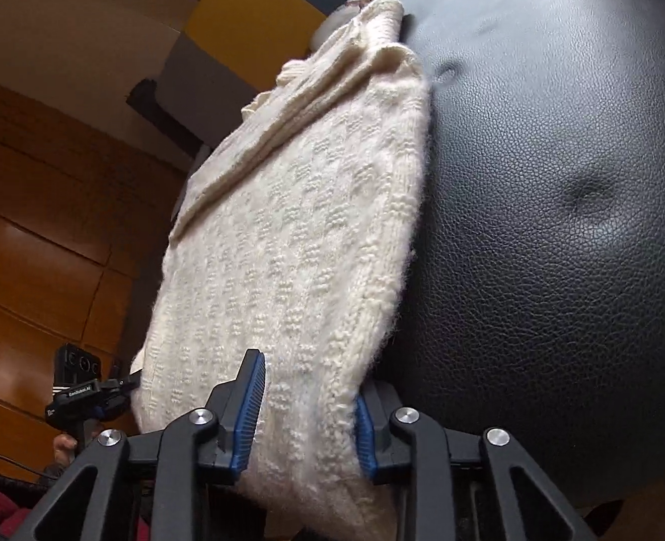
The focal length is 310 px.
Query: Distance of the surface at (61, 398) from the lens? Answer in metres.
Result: 0.244
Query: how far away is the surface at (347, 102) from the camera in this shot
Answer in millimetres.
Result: 223
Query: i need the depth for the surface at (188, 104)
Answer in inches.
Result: 41.1
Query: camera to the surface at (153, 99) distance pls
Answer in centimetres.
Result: 107.6
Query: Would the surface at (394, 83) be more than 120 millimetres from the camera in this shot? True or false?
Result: True.
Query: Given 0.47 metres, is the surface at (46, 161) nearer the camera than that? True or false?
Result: False.
